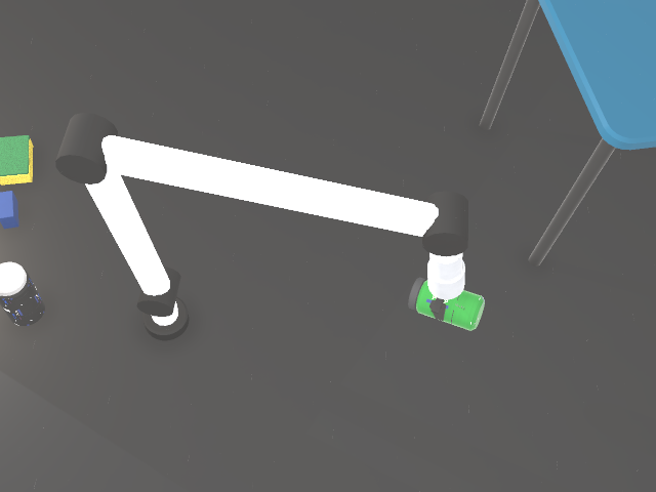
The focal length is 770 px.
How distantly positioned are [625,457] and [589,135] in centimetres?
79.1

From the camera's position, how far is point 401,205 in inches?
44.02

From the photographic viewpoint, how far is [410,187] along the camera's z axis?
1767 mm

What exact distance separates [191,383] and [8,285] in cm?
38.3

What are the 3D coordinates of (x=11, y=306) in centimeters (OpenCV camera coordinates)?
(-59.4, 11.5, 144.7)

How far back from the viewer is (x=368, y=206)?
3.635 ft

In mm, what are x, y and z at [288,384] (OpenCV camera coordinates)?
(-77, 272, 1507)

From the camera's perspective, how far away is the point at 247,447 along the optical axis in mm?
1440

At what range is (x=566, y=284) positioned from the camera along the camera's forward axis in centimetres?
166.7

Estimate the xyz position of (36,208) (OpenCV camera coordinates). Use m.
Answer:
(-0.631, -0.081, 1.666)

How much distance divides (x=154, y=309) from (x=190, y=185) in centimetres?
41.8

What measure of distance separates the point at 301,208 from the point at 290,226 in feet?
1.928

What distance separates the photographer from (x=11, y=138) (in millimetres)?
1707

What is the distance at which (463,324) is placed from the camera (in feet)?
4.364

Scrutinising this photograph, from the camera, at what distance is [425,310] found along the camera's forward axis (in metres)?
1.351

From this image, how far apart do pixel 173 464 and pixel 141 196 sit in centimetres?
60.1

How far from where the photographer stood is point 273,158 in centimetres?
177.9
